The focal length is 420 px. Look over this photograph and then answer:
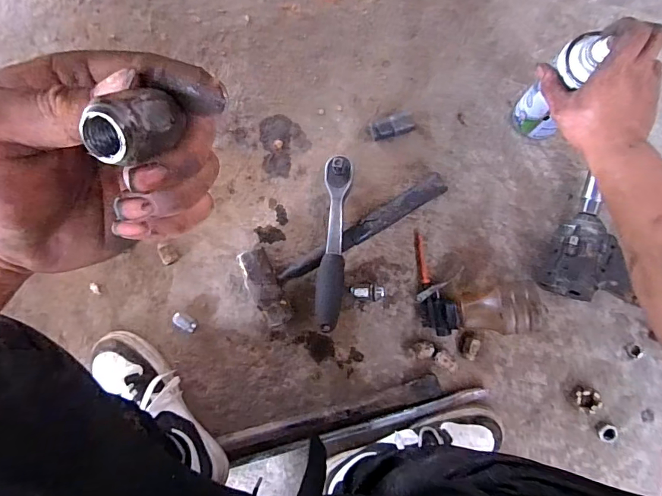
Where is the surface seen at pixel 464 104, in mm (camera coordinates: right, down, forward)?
(191, -205, 603)

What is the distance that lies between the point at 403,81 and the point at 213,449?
0.585m

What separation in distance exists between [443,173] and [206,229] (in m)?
0.351

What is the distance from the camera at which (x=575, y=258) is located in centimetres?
54.1

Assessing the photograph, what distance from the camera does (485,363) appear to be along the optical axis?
616 millimetres

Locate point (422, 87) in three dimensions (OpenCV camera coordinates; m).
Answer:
(0.132, -0.231, 0.604)

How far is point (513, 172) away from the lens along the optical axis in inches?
23.69

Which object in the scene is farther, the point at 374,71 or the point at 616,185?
the point at 374,71

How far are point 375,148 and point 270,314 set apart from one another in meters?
0.278

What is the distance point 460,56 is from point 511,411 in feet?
1.706

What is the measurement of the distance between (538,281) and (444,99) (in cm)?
28.8

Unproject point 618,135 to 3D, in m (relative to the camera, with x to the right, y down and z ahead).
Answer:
(0.280, -0.110, 0.411)

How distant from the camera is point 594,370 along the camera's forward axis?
608mm

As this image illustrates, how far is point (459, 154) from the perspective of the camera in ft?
1.971

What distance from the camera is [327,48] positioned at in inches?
23.84

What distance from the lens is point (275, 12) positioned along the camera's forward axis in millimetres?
608

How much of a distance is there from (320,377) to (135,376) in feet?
0.847

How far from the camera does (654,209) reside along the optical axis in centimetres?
35.7

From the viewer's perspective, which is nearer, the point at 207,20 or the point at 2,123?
the point at 2,123

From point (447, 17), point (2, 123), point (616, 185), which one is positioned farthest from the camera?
point (447, 17)

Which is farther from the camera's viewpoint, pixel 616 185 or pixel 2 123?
pixel 616 185

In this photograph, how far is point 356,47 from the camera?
60.4 cm

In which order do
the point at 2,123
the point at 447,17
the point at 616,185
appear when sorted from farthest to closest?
the point at 447,17 > the point at 616,185 > the point at 2,123
